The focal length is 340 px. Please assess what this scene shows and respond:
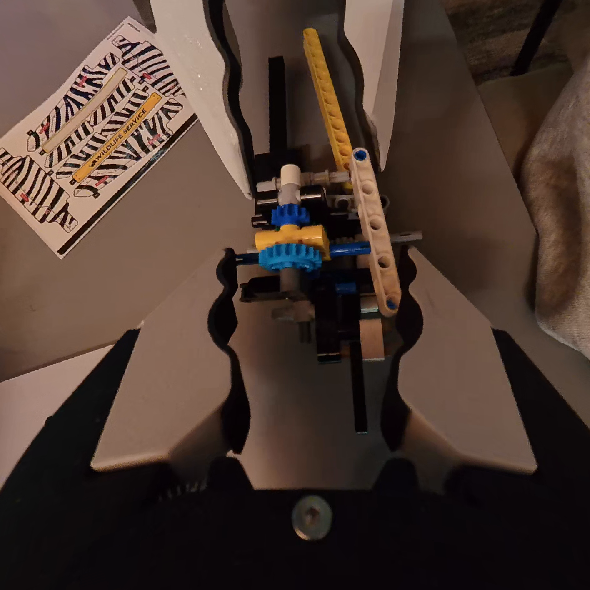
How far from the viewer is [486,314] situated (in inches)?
5.67

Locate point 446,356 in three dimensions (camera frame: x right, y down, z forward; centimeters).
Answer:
(3.8, 1.5, 8.1)

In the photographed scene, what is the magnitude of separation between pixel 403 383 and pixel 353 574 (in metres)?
0.038

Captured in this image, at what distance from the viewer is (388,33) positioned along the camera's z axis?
11.0cm

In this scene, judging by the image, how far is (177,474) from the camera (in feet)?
0.214

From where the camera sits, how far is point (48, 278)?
19.8 centimetres

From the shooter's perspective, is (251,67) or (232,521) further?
(251,67)

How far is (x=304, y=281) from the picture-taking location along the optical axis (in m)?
0.112

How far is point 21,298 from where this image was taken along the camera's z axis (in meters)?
0.199

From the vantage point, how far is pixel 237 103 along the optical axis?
0.434ft

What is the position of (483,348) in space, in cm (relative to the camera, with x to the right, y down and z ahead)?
(4.9, 1.3, 8.3)

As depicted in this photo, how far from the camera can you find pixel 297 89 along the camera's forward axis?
194 mm

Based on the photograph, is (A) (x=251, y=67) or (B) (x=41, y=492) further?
(A) (x=251, y=67)

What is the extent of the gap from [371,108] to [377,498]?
0.399ft

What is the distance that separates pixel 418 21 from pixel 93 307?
24.4 cm

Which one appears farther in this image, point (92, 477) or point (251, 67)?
point (251, 67)

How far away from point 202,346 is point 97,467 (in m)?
0.032

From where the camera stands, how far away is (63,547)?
0.054 m

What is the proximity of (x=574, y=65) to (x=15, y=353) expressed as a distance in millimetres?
365

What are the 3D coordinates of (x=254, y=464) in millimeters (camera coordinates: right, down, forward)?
(-17, 74, 151)

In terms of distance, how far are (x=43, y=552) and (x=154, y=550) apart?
0.018 meters
